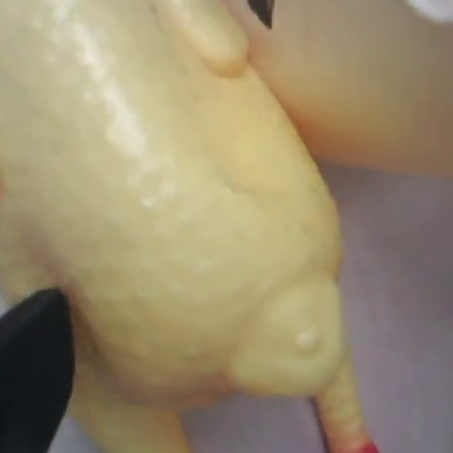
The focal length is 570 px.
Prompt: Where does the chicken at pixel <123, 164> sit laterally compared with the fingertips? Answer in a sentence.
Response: Seen from the wrist camera, the chicken at pixel <123, 164> is offset from the fingertips by 2.8 cm left.

